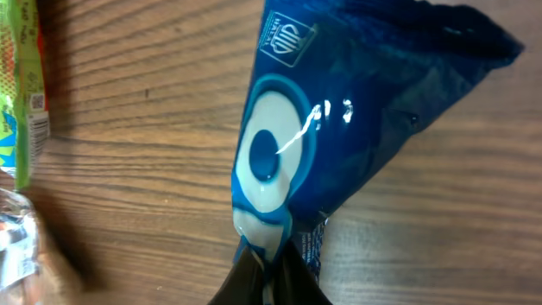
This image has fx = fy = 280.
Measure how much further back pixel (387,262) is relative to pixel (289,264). 71mm.
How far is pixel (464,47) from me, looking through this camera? 110mm.
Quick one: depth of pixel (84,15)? 161mm.
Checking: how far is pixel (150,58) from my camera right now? 155mm.
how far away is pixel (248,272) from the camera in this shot 71mm.
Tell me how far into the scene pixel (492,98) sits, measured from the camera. 114mm.
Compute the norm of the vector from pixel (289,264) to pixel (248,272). 11mm.
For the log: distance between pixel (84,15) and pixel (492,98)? 213mm.
